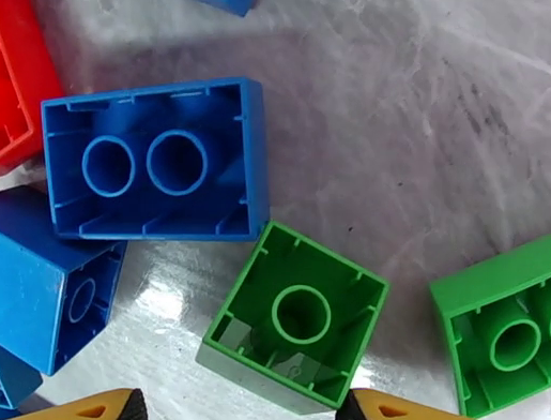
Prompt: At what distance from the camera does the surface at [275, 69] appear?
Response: about 10.3 centimeters

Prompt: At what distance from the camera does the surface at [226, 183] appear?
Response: about 9.6 centimeters

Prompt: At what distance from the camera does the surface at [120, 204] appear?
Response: about 9.8 centimeters

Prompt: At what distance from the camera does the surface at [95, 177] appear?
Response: about 9.3 centimeters

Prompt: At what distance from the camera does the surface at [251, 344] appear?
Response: about 9.5 centimeters

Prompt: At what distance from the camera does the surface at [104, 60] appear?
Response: about 10.8 centimeters

